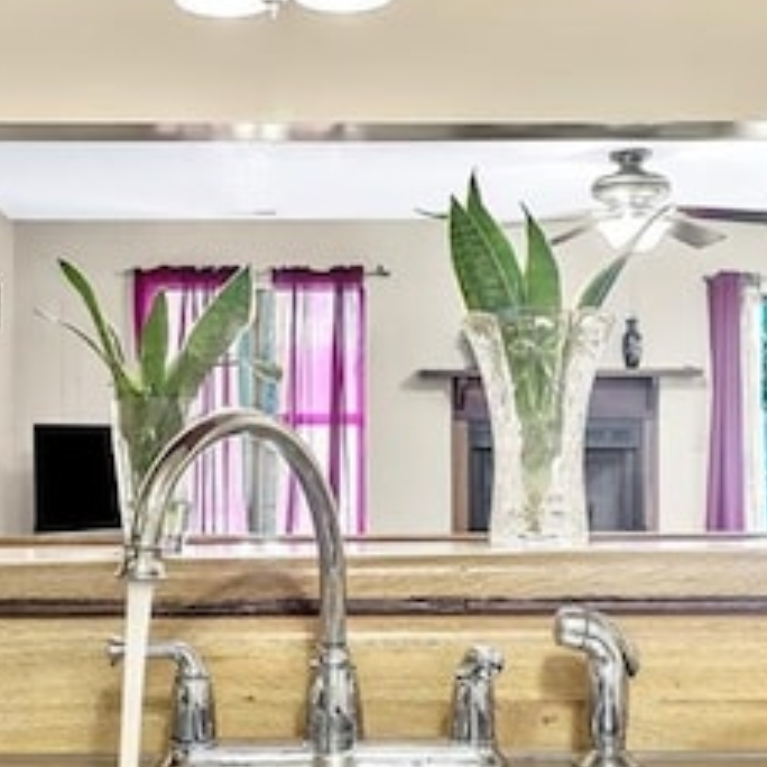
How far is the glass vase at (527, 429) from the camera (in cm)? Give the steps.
Edges: (535, 315), (535, 548)
True size ≈ 18.7 cm
Apparent size = 548 - 315 = 233 px
Focal length ≈ 1420 px
Depth = focal length * true size / apparent size = 1420 * 18.7 / 233 = 114.0 cm
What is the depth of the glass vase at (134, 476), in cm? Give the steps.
Edges: (165, 400), (164, 554)
True size ≈ 13.1 cm
Apparent size = sqrt((165 - 164)^2 + (554 - 400)^2) = 154 px
Depth = focal length * true size / apparent size = 1420 * 13.1 / 154 = 120.8 cm
